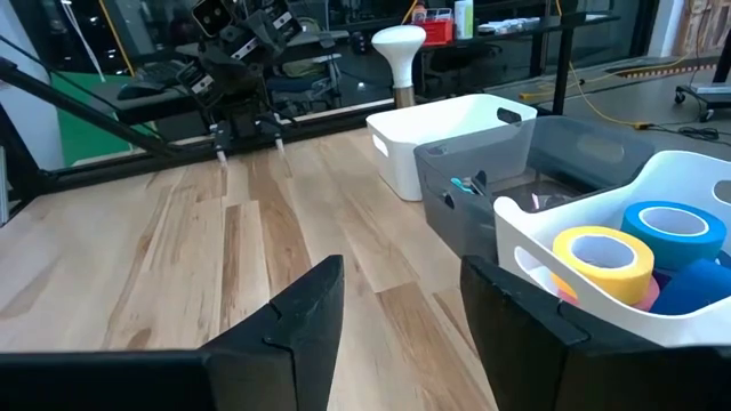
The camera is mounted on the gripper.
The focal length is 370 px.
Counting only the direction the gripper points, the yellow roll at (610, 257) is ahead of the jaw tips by 130 mm.
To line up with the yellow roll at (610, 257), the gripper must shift right.
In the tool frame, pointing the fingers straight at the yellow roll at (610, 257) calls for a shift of 154 mm to the right and 67 mm down.
